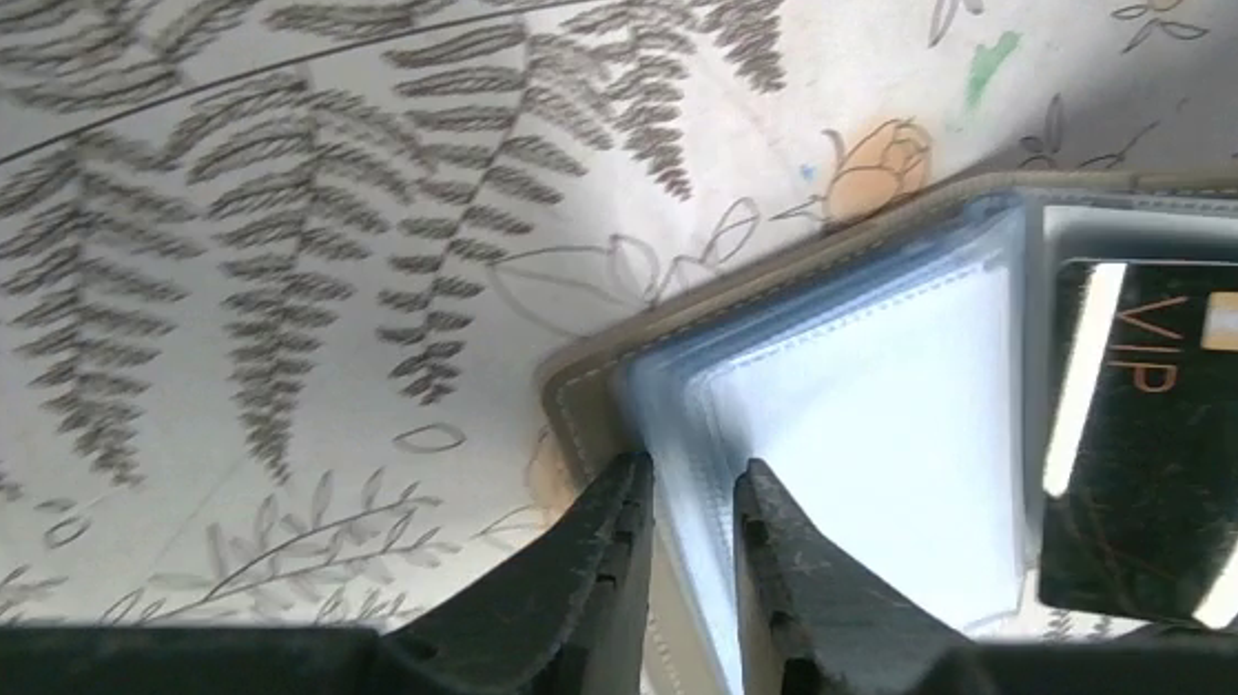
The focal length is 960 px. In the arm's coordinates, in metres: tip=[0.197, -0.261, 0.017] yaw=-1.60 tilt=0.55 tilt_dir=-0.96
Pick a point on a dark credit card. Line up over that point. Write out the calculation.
Dark credit card: pixel (1221, 445)
Spot straight below the gripper: (687, 474)
Gap right in the picture ~ 0.084 m
Gap up in the picture ~ -0.002 m
Picture right, in the arm's axes = (cos(yaw), sin(yaw)) = (cos(-1.60), sin(-1.60)) = (-0.029, -1.000)
Picture up, in the arm's axes = (-sin(yaw), cos(yaw)) = (1.000, -0.029)
Move = gap right * picture right + gap up * picture up = 0.084 * (-0.029, -1.000) + (-0.002) * (1.000, -0.029) = (-0.004, -0.084) m
Goal = tip + move = (0.197, -0.261) + (-0.004, -0.084) = (0.193, -0.345) m
Length of the move = sqrt((-0.004)**2 + (-0.084)**2) = 0.084 m
Lined up already (within 0.02 m)? 0.084 >= 0.02, so no
